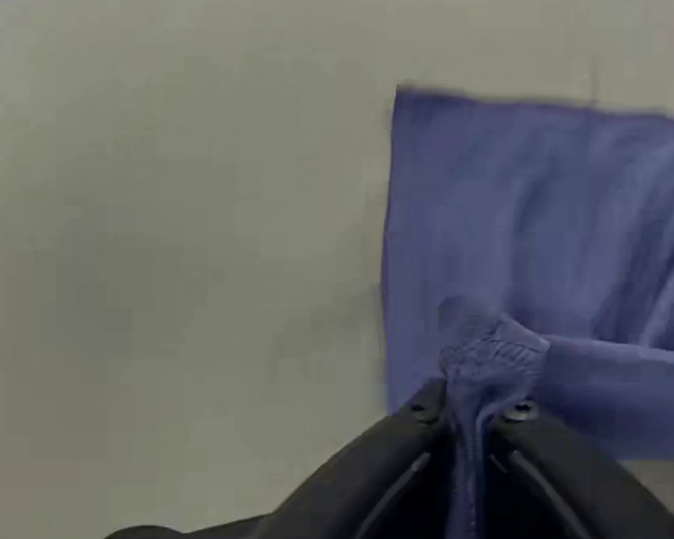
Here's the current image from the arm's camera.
Quick one: point [110, 44] nearer the lens than point [195, 142]?
no

How much distance separates the camera from point [219, 332] (cm)? Round it.
~26 cm

Guess how far point [257, 364] is from the lens. Use cm. Round it.
~24 cm

need distance point [257, 364] to point [195, 142]
Use cm. Round it.
~20 cm

Depth estimate for point [230, 376], please. Use cm. Round it.
~24 cm

Who's farther from the camera here, point [230, 470] or point [515, 218]?
point [515, 218]

If I drew a straight line from point [219, 332] to point [515, 218], how long would it be (cm)? Round it.
~19 cm

